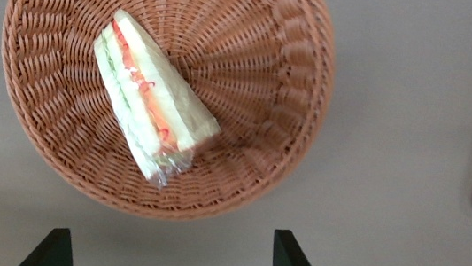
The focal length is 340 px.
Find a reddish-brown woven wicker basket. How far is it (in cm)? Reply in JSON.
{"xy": [287, 23], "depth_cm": 30.8}
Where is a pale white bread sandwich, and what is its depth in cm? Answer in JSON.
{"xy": [152, 106], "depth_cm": 26.4}
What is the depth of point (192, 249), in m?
0.436
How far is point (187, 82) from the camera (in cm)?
34.2
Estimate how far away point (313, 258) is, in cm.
43.3
